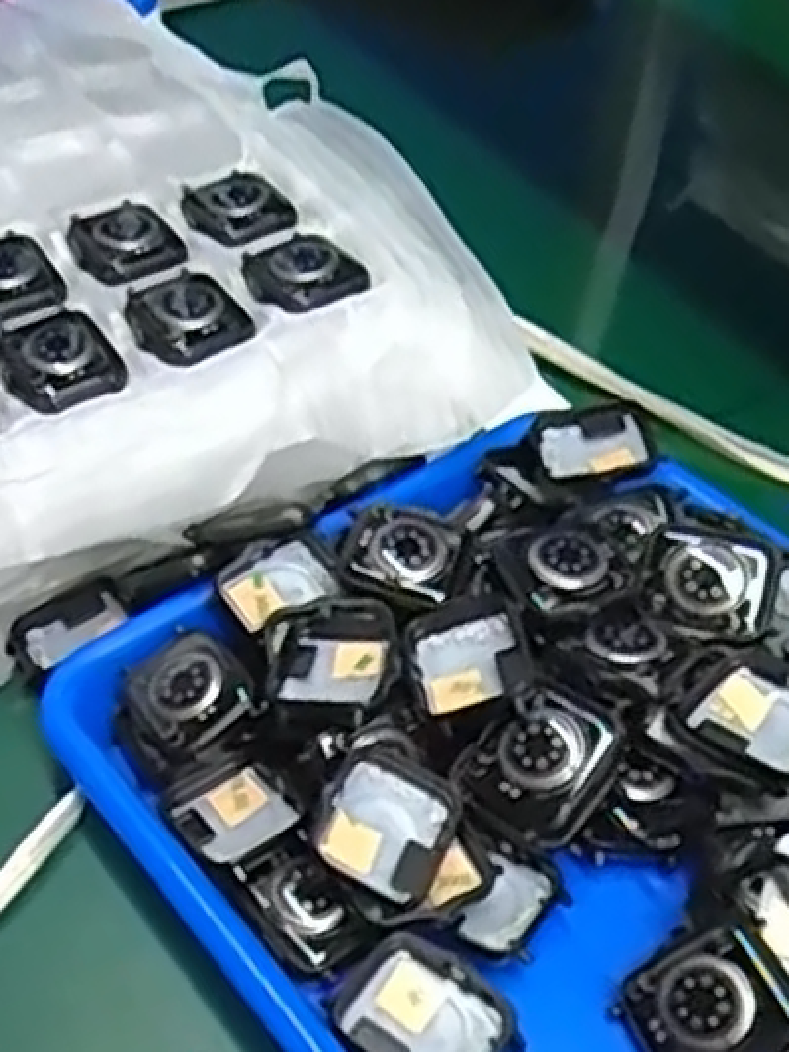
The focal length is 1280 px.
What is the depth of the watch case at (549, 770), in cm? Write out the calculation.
Opposite edges: (606, 712), (492, 826)
Real size ≈ 4.7 cm
Apparent size = √((606 - 492)² + (826 - 712)²) = 161 px
Depth = focal length · real size / apparent size = 1280 · 4.7 / 161 = 37.4 cm
